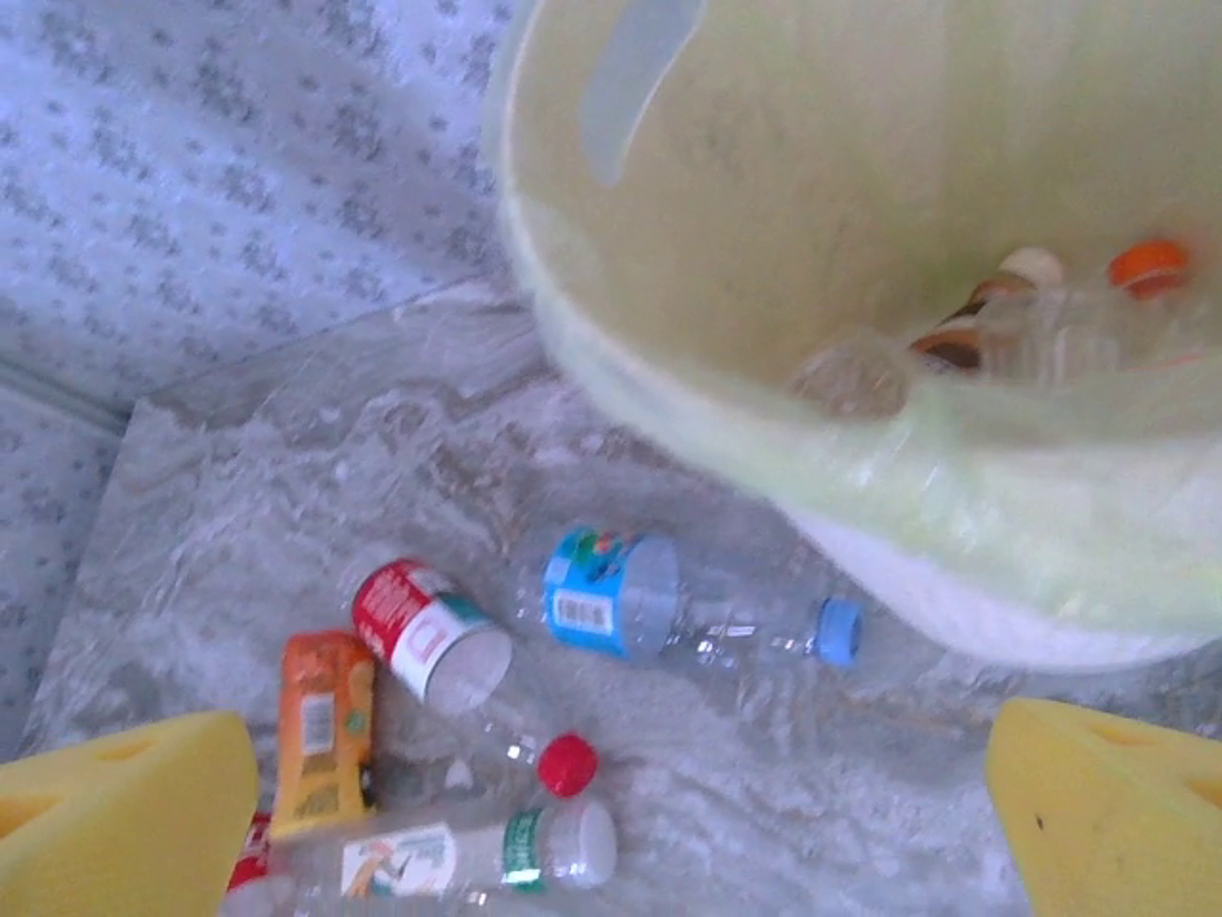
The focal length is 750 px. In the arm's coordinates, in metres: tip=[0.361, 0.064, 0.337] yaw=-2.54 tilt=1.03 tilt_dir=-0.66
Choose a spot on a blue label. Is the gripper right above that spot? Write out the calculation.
Blue label: at (583, 581)
Where the gripper would land: (937, 836)
Gap right in the image: about -0.145 m
Gap up in the image: about 0.126 m
Image right, in the arm's axes = (cos(yaw), sin(yaw)) = (cos(-2.54), sin(-2.54)) = (-0.824, -0.566)
Image up, in the arm's axes = (-sin(yaw), cos(yaw)) = (0.566, -0.824)
Move = gap right * image right + gap up * image up = -0.145 * (-0.824, -0.566) + 0.126 * (0.566, -0.824) = (0.191, -0.022) m
New position = tip + move = (0.361, 0.064) + (0.191, -0.022) = (0.552, 0.042) m
Length of the move = sqrt(0.191^2 + (-0.022)^2) = 0.192 m
Lined up (within 0.02 m)? 0.192 >= 0.02, so no
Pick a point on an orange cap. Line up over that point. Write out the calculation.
Orange cap: at (1148, 268)
Where the gripper would land: (937, 836)
Gap right in the image: about 0.154 m
Gap up in the image: about 0.236 m
Image right, in the arm's axes = (cos(yaw), sin(yaw)) = (cos(-2.54), sin(-2.54)) = (-0.824, -0.566)
Image up, in the arm's axes = (-sin(yaw), cos(yaw)) = (0.566, -0.824)
Move = gap right * image right + gap up * image up = 0.154 * (-0.824, -0.566) + 0.236 * (0.566, -0.824) = (0.007, -0.282) m
New position = tip + move = (0.361, 0.064) + (0.007, -0.282) = (0.368, -0.218) m
Length of the move = sqrt(0.007^2 + (-0.282)^2) = 0.282 m
Lined up already (within 0.02 m)? 0.282 >= 0.02, so no
